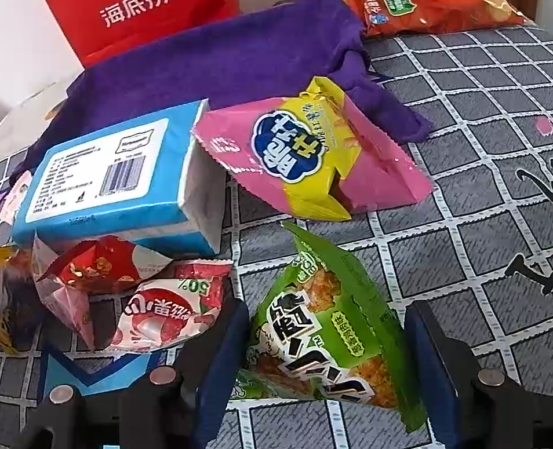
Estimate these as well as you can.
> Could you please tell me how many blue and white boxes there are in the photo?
There is one blue and white box.
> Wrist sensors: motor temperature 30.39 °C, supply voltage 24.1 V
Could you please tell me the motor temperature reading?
The motor temperature is 30.39 °C.
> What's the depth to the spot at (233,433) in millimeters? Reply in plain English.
Roughly 149 millimeters.
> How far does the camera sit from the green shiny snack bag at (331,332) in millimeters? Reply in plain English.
93 millimeters, roughly.
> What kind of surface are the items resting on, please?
A dark grey cloth with a white grid pattern
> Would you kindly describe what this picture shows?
A black gripper is positioned around a green snack packet, with other colorful packets, a blue and white box and a purple cloth nearby.
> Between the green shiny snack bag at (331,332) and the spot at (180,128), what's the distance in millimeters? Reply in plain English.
I get 162 millimeters.
